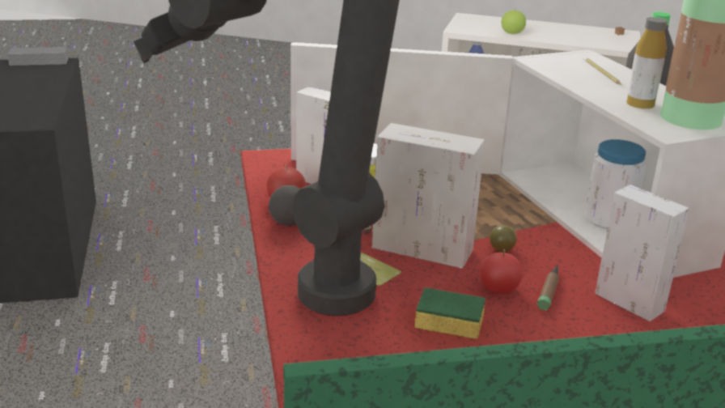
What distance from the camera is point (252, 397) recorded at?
7.540 feet

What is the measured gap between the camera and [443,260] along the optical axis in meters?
1.304

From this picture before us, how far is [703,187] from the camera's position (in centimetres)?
123.3

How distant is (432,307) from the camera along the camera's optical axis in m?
1.143

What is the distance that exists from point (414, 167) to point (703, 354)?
1.684 feet

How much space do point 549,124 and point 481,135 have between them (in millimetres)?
131

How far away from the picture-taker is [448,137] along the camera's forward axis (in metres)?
1.263

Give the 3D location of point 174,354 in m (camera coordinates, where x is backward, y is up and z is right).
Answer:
(-2.456, -0.434, -0.544)

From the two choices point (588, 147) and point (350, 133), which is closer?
point (350, 133)

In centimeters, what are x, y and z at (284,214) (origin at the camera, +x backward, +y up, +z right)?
(-136.0, -1.6, -12.5)

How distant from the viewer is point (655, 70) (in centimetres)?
126.2

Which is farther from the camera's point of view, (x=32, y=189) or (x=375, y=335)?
(x=32, y=189)

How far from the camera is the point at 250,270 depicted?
287.3 centimetres

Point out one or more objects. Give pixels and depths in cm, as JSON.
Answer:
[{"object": "ball", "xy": [283, 205], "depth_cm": 135.8}, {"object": "jar", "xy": [612, 176], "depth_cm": 136.0}, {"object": "sponge", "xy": [450, 312], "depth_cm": 113.2}, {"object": "pencil", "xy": [602, 70], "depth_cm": 143.1}]

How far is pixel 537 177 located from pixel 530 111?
124mm

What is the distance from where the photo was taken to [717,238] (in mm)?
1294

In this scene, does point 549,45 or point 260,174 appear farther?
point 549,45

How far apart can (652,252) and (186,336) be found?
1691mm
